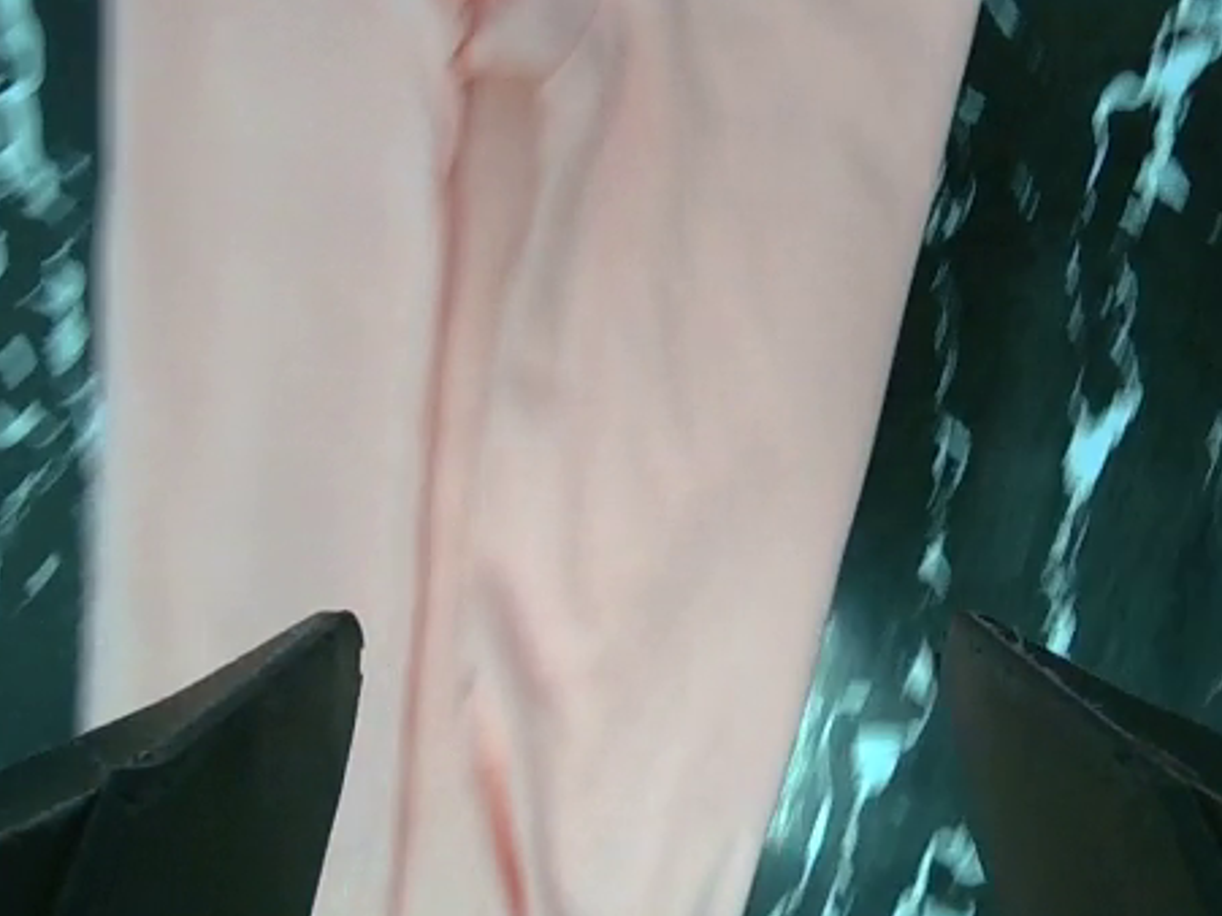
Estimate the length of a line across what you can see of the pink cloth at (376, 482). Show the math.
Real size ≈ 22.1 cm
Opposite edges: (104, 476), (855, 495)
Size in pixels = sqrt((855 - 104)^2 + (495 - 476)^2) = 751 px
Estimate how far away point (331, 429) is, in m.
0.304
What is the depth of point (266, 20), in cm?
27.7
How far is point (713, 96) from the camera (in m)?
0.265
